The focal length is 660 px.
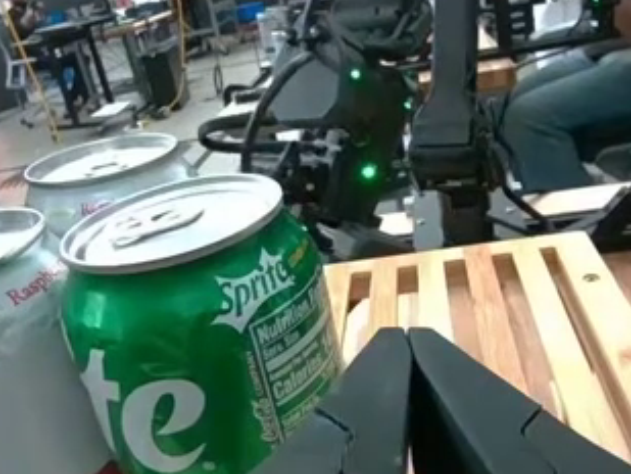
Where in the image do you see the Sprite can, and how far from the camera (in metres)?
(203, 352), 0.142 metres

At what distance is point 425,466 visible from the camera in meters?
0.087

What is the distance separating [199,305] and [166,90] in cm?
543.6

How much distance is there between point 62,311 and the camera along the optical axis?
6.03 inches

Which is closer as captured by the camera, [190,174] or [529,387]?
[190,174]

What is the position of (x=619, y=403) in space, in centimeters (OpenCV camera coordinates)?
(11.8, 6.4, 24.8)

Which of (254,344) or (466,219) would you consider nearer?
(254,344)

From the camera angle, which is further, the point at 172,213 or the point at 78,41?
the point at 78,41

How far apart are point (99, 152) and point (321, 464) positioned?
8.31 inches

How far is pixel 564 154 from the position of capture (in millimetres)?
1720

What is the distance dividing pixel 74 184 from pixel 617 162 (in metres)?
1.740

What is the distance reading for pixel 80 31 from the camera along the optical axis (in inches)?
199.61

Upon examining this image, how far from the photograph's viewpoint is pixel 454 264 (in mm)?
381

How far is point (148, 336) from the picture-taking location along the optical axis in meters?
0.142

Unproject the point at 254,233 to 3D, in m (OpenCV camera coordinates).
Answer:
(-0.013, -0.001, 0.149)

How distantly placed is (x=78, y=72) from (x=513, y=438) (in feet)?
18.430

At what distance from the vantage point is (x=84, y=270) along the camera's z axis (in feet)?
0.476

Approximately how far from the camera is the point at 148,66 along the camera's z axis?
521.3 centimetres
